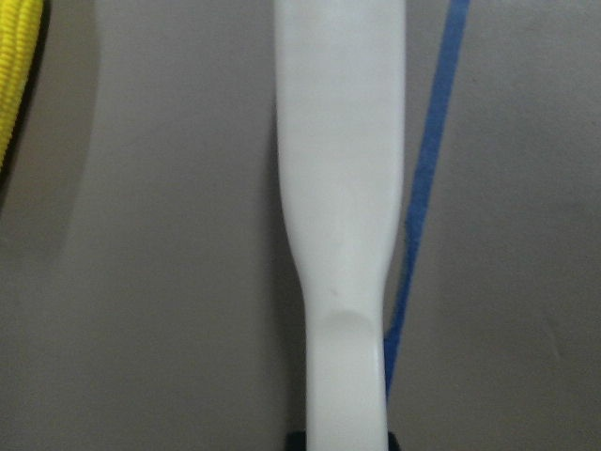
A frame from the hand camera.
What is the distance between the camera and the surface at [189, 326] in centimetres? Just the number.
26.0
What is the distance between the camera and the surface at [448, 83] in centimetres? Just the number.
23.0
What is the distance between the camera and the surface at [53, 258] in centimetres? Just the number.
28.2
What is the distance between the camera and the surface at [66, 263] in centimetres? Just the number.
28.0
What is the distance between the camera and the surface at [348, 262] in centimetres? Just the number.
12.8
What is the distance between the camera and the surface at [503, 424] in centimetres? Just the number.
22.1
